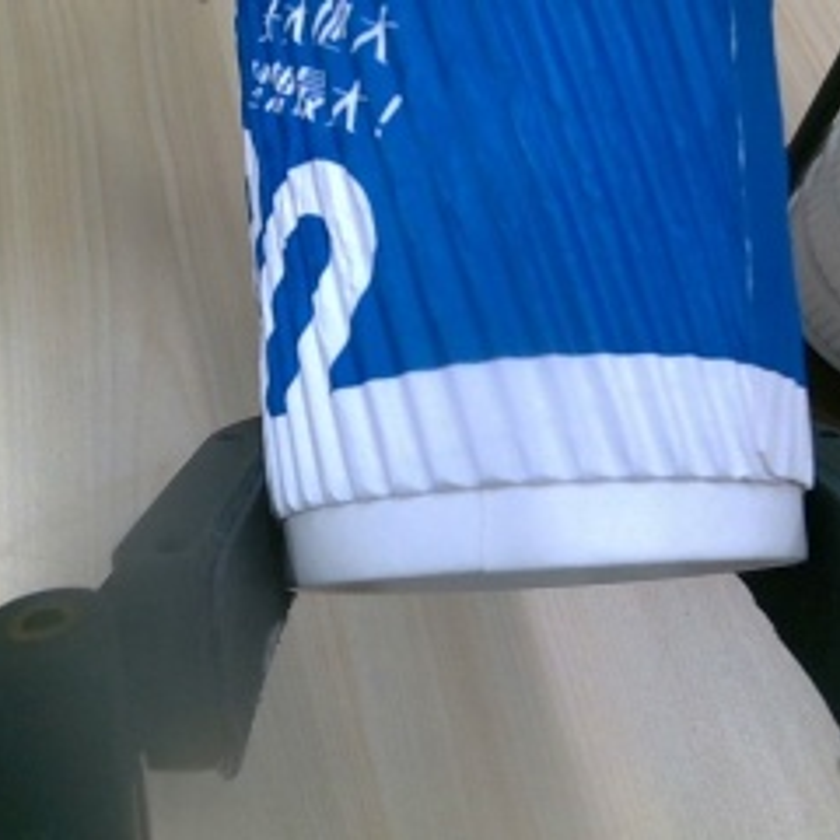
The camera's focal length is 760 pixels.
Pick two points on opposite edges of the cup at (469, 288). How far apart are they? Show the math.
Real span ≈ 5.0 cm
Edges: (262, 302), (789, 267)
Span in the image = √((789 - 262)² + (302 - 267)²) = 528 px
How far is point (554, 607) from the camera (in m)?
0.18
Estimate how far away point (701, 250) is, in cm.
6.6
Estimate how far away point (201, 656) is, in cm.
6.8
